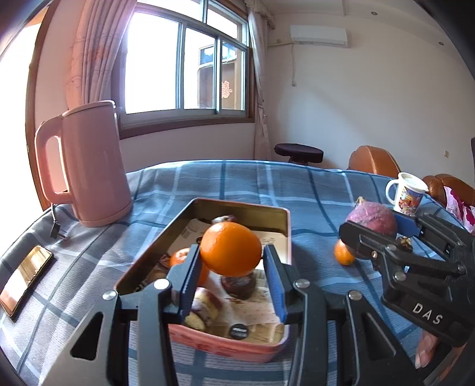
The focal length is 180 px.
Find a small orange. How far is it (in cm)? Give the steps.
Location: (230, 249)
Edges: (202, 237), (259, 262)
Size in the image = √((259 - 202)² + (262 - 237)²) = 62 px
Physical size ≈ 3.8 cm
Depth = focal length · physical size / size in the image = 180 · 3.8 / 62 = 11.0 cm
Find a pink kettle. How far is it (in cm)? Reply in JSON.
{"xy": [98, 193], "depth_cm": 27.0}
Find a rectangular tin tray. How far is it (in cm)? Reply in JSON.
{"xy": [261, 219], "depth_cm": 27.6}
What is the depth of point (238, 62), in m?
1.786
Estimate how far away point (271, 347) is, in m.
0.091
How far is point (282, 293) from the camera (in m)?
0.072
